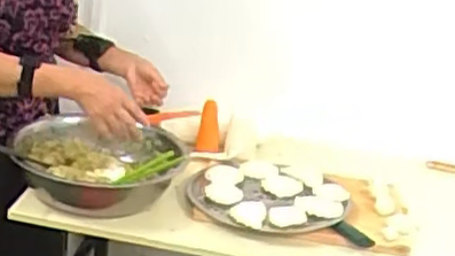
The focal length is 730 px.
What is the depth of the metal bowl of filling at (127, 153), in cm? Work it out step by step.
Opposite edges: (12, 140), (184, 168)
Actual span ≈ 30.7 cm
Span in pixels = √((184 − 12)² + (168 − 140)²) = 174 px
Depth = focal length × actual span ÷ span in pixels = 730 × 30.7 ÷ 174 = 128.8 cm
